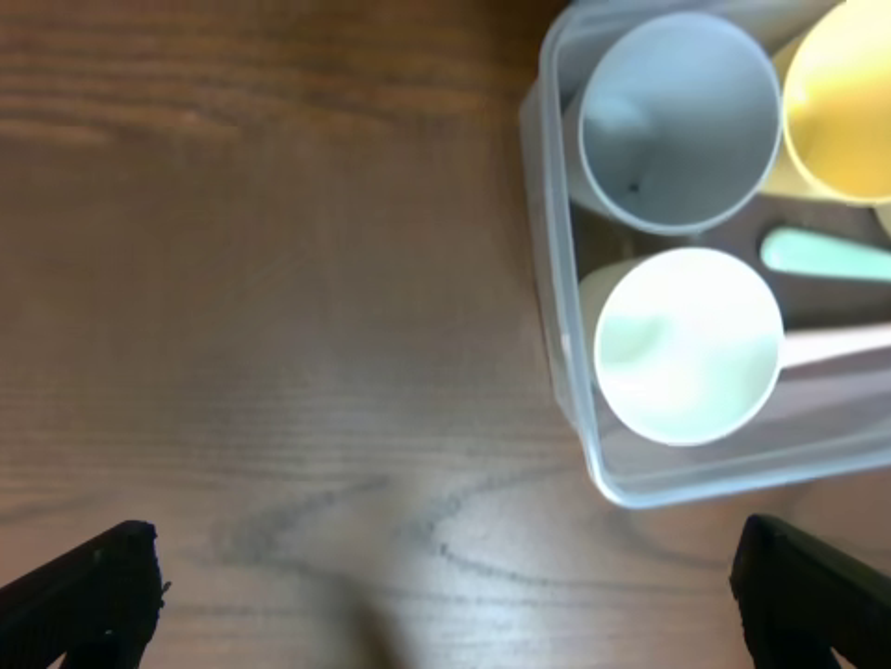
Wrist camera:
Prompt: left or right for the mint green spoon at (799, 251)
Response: Right.

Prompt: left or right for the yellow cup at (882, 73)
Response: Right.

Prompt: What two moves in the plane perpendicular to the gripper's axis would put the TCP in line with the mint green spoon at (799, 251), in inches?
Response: Right 7.4 inches / down 1.0 inches.

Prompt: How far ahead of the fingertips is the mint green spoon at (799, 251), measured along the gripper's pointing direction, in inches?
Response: Around 8.9 inches.

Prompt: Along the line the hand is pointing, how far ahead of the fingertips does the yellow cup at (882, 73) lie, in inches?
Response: Around 7.5 inches.

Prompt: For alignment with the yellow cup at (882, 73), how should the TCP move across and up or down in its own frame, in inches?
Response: Right 7.0 inches / up 2.4 inches.

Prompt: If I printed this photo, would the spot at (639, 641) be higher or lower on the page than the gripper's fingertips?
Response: Lower.

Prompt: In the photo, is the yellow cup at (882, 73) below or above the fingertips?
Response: Above.

